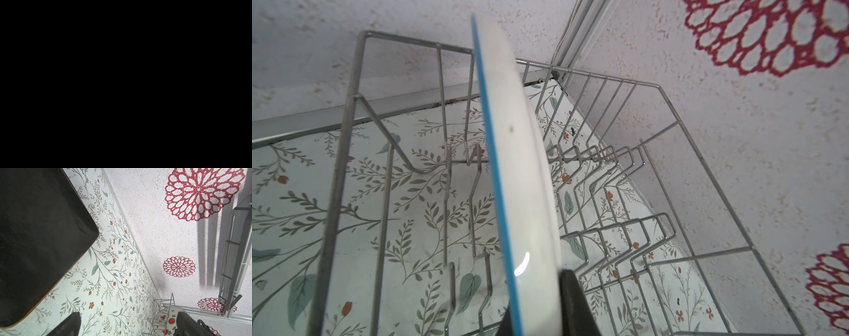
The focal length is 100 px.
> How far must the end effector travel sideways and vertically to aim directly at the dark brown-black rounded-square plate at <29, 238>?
left: 13.8 centimeters and up: 4.5 centimeters
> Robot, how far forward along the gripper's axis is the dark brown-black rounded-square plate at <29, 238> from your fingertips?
8.3 centimeters
